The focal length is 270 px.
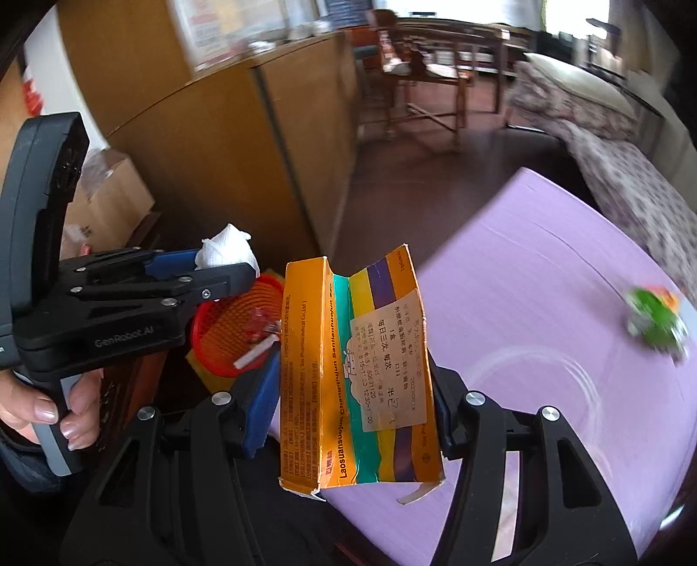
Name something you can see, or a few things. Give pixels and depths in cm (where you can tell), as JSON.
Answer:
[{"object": "cardboard box", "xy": [109, 200]}, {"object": "flattened orange medicine box", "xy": [357, 375], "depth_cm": 10.9}]

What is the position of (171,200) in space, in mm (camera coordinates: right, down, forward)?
(-534, -235, 657)

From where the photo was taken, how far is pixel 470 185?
1092mm

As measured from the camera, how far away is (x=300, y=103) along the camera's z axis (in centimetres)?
56.0

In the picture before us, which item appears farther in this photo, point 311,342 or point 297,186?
point 297,186

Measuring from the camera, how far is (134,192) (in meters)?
0.544

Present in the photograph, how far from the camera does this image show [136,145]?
0.486 meters

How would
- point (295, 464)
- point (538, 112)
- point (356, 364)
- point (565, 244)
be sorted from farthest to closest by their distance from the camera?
point (538, 112), point (565, 244), point (356, 364), point (295, 464)

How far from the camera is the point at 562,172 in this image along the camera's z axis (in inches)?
42.16

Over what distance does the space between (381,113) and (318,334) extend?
2.031 m

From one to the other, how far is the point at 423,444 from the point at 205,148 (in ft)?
2.201

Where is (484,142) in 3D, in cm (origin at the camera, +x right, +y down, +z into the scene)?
(81.0, -81.5, 130.9)

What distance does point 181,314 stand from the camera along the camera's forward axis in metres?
0.104

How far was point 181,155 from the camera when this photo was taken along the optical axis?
1.725 feet

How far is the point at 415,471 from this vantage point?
7.6cm

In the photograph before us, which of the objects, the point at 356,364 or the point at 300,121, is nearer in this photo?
the point at 356,364

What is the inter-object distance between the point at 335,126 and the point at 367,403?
1.003m

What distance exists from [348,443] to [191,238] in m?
0.910
